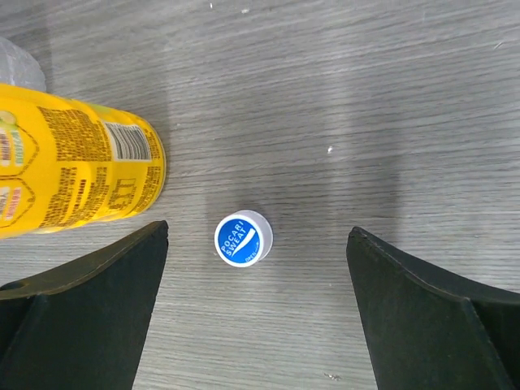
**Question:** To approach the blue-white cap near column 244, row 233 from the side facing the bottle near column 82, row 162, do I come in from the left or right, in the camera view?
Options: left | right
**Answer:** left

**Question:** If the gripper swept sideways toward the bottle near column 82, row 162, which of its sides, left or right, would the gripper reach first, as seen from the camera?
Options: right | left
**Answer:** right

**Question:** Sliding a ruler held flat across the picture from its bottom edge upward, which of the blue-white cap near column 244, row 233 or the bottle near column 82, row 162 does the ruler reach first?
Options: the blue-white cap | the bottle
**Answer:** the blue-white cap

